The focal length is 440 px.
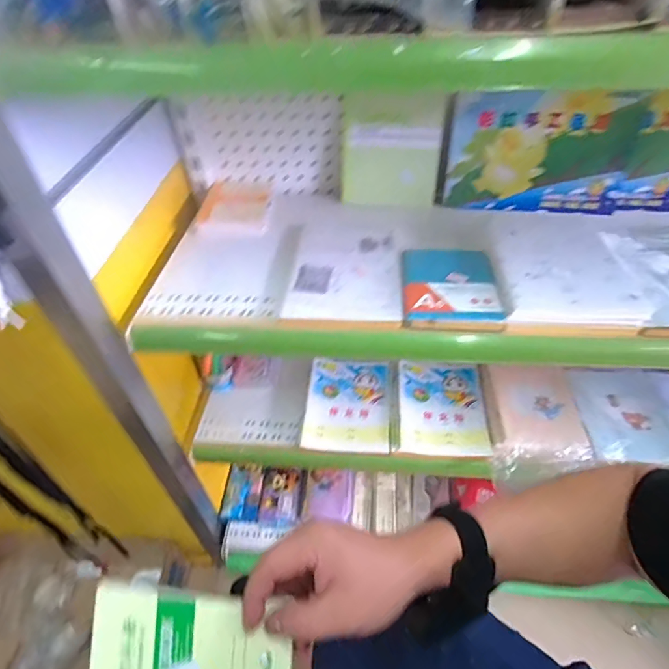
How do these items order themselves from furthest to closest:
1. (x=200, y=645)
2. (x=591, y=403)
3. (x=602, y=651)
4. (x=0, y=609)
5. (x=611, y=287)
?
(x=0, y=609) > (x=591, y=403) > (x=602, y=651) > (x=611, y=287) > (x=200, y=645)

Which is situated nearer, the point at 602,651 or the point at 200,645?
the point at 200,645

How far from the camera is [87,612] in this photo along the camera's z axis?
909mm

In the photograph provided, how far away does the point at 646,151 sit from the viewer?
0.842 m

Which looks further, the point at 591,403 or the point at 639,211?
the point at 591,403

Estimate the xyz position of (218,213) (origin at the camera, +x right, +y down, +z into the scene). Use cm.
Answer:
(-17.8, -18.6, 66.6)

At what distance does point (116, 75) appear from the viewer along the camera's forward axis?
332 millimetres

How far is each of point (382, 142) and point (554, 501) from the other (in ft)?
1.726

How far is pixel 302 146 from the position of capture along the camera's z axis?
0.701 metres

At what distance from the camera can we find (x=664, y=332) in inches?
18.29

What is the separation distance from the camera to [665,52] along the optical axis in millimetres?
288

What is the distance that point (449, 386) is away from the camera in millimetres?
766

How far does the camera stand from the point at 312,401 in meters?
0.751

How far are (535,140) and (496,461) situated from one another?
0.477 meters

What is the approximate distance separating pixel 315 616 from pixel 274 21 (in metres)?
0.404

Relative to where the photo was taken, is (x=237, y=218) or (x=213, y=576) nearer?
(x=237, y=218)

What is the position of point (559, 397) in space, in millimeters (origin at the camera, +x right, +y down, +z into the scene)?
(369, 103, 714)

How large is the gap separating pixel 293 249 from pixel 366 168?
0.615 ft

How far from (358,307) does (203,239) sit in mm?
274

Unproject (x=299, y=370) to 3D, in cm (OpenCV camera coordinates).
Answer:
(-6.4, 6.6, 79.6)

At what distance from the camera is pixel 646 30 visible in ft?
0.943

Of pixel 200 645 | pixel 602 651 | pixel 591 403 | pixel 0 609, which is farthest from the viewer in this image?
pixel 0 609

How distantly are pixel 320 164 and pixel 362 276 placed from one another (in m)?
0.275
